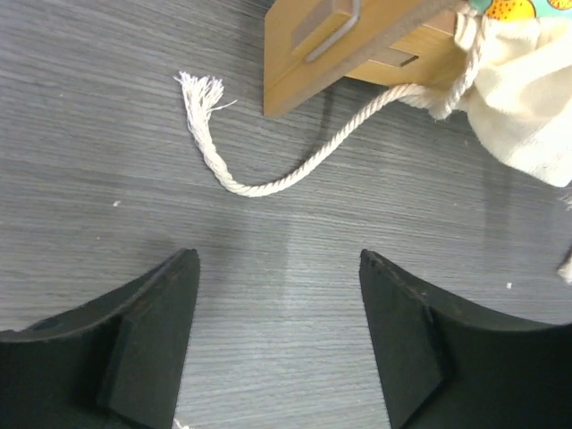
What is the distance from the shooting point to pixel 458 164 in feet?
0.906

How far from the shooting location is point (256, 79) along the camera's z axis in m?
0.204

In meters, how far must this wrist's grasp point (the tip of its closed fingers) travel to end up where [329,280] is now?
0.082

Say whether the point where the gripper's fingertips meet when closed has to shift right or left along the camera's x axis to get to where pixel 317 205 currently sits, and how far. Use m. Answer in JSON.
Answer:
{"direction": "right", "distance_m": 0.023}

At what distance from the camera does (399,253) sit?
24.7 centimetres

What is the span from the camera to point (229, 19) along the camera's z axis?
19.7 centimetres

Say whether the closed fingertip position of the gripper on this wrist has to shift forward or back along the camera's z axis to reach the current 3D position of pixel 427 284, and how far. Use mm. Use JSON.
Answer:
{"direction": "back", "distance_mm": 47}

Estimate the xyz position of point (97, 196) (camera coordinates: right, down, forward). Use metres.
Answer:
(-0.091, -0.010, 0.168)

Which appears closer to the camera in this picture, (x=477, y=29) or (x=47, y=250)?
(x=477, y=29)

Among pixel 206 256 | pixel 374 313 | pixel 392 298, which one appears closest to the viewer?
pixel 392 298

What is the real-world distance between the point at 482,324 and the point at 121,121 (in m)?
0.173

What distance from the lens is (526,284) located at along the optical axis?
1.015 feet

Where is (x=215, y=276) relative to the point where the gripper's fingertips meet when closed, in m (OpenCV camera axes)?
(-0.035, 0.015, 0.042)

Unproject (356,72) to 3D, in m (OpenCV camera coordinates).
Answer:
(0.033, -0.069, 0.168)

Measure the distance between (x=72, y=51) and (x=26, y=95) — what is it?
30mm

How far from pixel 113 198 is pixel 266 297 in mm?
98

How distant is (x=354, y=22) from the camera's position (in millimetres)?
123

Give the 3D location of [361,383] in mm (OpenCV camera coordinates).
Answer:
(49, 111, 231)

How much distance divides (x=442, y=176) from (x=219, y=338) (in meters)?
0.199

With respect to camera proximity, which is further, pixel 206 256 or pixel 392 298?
pixel 206 256

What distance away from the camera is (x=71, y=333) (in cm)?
6.4

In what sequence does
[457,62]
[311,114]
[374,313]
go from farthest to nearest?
1. [311,114]
2. [457,62]
3. [374,313]

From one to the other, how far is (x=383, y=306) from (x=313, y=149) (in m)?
0.127

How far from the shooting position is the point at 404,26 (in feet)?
0.356

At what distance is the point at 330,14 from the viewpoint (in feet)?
0.398

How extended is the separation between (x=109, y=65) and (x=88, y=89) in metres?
0.016

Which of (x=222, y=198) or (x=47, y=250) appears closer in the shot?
(x=47, y=250)
